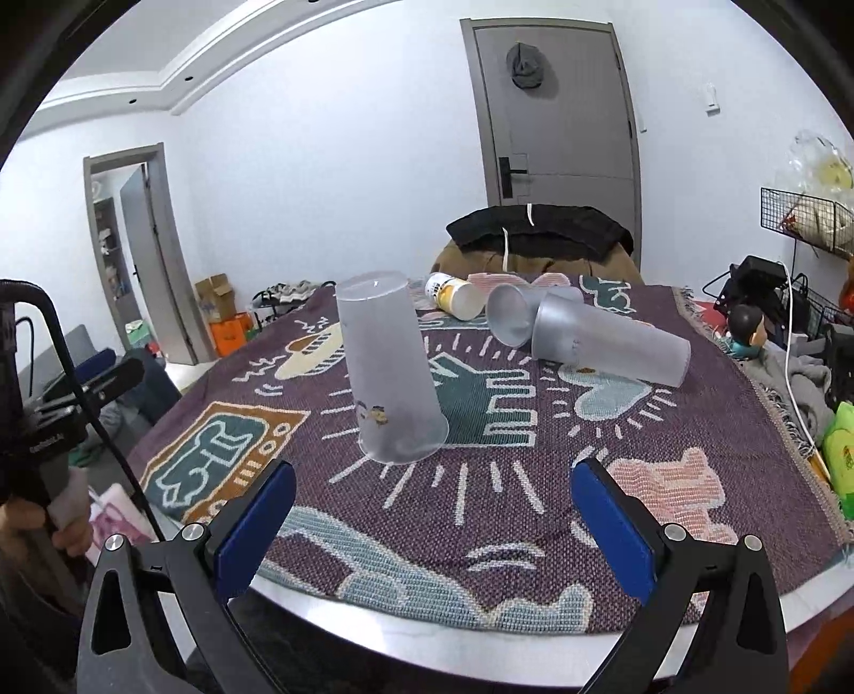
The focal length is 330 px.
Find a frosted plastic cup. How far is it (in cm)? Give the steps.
Location: (401, 420)
Edges: (358, 276), (412, 462)
Size in the image = √((412 - 358)² + (462 - 276)²) = 194 px
Real size ≈ 16.7 cm
Distance = focal length · real size / size in the image = 330 · 16.7 / 194 = 28.4 cm
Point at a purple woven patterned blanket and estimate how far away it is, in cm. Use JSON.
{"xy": [473, 536], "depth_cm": 21.0}
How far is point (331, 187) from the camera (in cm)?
177.9
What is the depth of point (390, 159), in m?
1.632
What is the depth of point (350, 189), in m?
1.768
